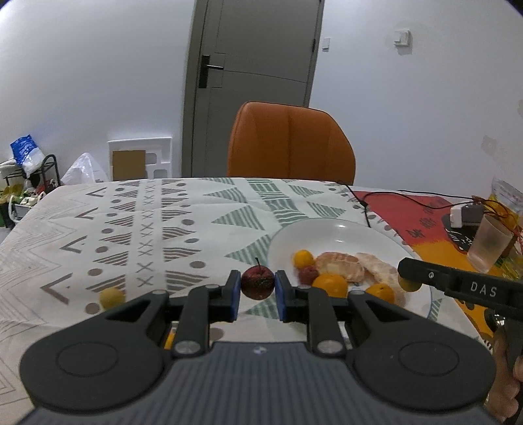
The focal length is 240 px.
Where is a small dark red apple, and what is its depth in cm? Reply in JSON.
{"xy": [257, 281], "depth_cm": 13.7}
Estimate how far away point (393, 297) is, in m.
0.226
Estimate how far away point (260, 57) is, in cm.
138.4
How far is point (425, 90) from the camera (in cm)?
71.9
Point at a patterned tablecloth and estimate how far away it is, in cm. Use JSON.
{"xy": [137, 229], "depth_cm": 32.0}
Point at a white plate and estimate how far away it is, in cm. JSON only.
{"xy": [343, 230], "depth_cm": 33.2}
